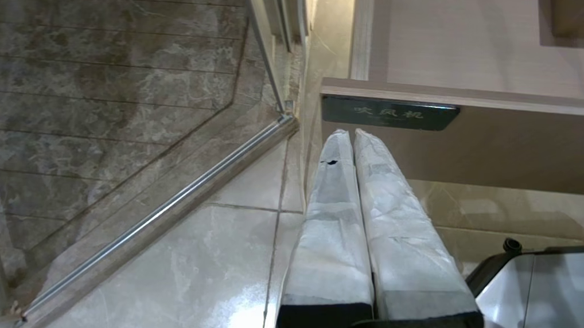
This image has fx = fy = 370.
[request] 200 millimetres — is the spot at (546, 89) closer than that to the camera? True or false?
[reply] false
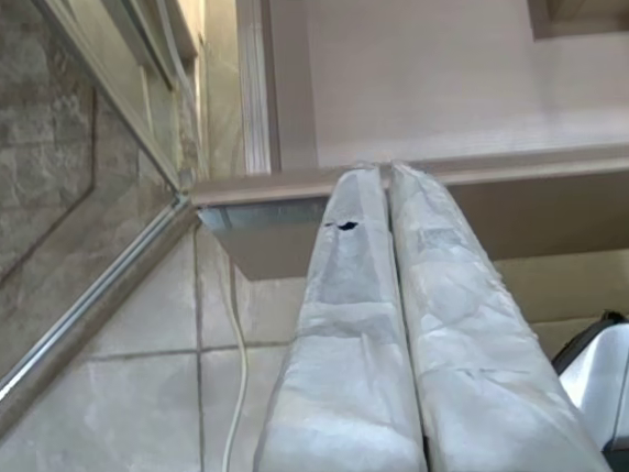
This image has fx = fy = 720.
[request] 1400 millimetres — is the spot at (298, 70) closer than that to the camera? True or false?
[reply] true
